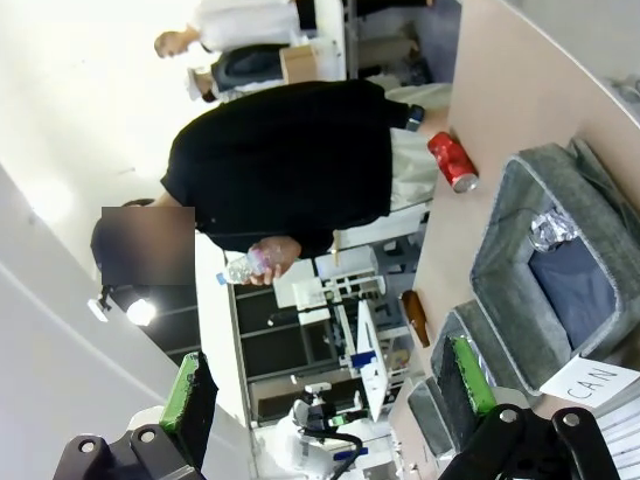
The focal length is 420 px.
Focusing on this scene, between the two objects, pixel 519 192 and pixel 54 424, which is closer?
pixel 519 192

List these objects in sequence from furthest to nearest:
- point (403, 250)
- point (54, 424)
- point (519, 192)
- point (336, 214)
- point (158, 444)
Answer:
point (403, 250) → point (54, 424) → point (336, 214) → point (519, 192) → point (158, 444)

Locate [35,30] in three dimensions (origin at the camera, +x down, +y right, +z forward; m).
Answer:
(-1.767, -2.349, 2.678)

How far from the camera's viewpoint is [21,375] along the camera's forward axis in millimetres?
1749

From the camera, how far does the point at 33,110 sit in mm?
3176

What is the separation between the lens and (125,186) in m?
4.142

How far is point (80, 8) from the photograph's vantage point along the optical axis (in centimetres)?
269.2

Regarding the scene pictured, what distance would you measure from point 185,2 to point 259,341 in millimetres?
4345

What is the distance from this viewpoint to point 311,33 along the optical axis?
2.599m

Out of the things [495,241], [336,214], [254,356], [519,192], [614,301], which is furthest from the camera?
[254,356]

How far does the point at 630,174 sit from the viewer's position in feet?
1.217

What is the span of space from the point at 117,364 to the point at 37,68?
8.560 ft

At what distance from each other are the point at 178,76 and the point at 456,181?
331.0 centimetres

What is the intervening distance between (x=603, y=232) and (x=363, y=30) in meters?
2.997

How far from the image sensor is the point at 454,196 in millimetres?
880

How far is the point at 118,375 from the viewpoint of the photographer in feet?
8.708

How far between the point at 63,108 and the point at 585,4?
3.934m

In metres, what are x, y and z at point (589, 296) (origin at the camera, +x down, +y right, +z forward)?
(0.070, 0.351, 0.475)

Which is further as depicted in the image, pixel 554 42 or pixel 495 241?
pixel 495 241

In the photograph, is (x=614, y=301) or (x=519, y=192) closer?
(x=614, y=301)

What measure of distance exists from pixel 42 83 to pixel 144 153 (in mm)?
1258

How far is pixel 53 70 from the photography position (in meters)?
2.992

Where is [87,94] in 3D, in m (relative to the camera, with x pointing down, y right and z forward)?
(-1.325, -2.076, 3.272)
